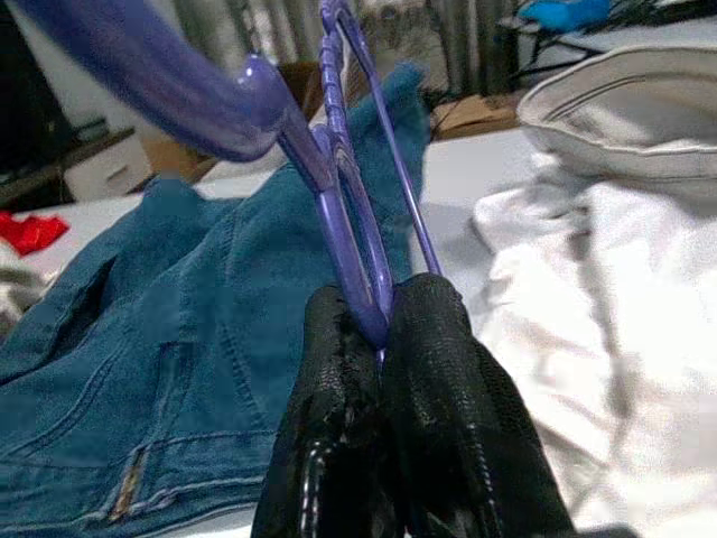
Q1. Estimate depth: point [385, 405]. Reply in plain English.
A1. Looking through the camera, point [385, 405] is about 66mm away.

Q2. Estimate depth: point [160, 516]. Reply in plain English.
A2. Looking through the camera, point [160, 516] is about 206mm away.

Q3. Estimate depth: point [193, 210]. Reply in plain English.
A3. Looking through the camera, point [193, 210] is about 385mm away.

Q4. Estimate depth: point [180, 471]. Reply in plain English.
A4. Looking through the camera, point [180, 471] is about 217mm away.

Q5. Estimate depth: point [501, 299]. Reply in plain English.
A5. Looking through the camera, point [501, 299] is about 301mm away.

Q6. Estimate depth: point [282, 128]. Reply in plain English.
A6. Looking through the camera, point [282, 128] is about 70mm away.

